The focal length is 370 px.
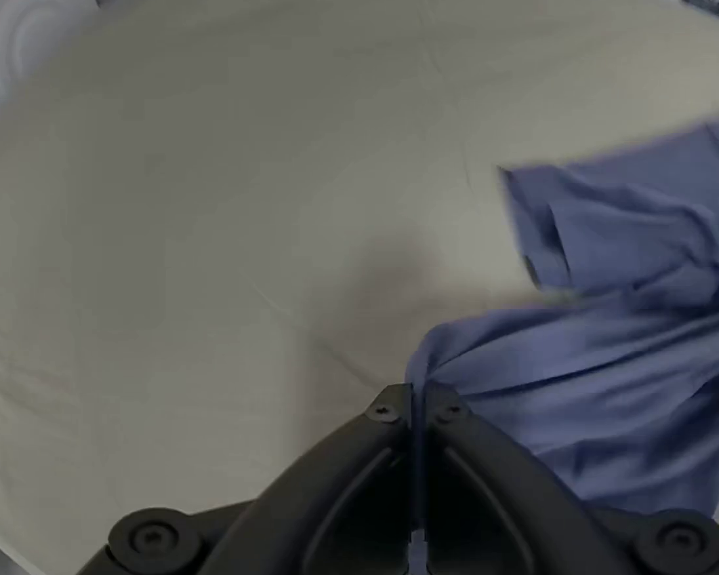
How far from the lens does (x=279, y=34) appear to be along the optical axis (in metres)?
0.465

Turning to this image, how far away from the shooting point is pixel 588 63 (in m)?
0.373

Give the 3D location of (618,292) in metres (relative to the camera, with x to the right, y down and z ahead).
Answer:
(0.183, 0.010, 0.224)

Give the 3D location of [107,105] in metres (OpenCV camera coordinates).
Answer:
(-0.385, -0.244, 0.431)

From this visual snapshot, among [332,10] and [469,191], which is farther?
[332,10]

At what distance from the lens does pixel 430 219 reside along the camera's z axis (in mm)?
283

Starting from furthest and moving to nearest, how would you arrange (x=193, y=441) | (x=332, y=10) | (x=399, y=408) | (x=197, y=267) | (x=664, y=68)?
(x=332, y=10) > (x=664, y=68) > (x=197, y=267) > (x=193, y=441) > (x=399, y=408)

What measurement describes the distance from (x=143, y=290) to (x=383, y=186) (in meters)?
0.222

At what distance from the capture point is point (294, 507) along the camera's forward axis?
6.3cm

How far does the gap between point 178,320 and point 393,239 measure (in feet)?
0.582

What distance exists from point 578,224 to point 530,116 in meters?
0.154

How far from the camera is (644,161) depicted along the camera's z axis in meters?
0.268

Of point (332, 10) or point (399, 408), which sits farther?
point (332, 10)

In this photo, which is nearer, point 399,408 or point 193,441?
point 399,408

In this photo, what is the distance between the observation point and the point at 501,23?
0.439 metres

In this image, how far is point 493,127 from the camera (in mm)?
324

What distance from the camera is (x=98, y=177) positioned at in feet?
1.172

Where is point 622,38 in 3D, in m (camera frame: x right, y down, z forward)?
(0.433, -0.409, 0.416)

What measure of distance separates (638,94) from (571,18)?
0.247 metres

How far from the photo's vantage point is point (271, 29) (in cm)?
48.2

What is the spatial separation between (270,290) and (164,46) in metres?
0.552

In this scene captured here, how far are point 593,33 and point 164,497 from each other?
78.2 cm

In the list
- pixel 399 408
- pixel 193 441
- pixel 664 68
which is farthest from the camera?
pixel 664 68
